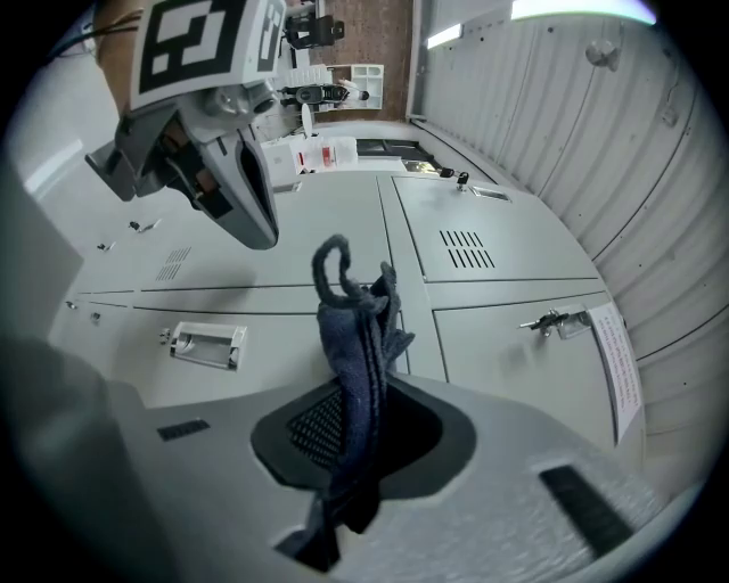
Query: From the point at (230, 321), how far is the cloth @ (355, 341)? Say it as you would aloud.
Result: Fourteen centimetres
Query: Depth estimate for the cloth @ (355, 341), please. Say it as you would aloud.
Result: Nine centimetres
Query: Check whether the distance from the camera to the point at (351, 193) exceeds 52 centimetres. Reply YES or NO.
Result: NO
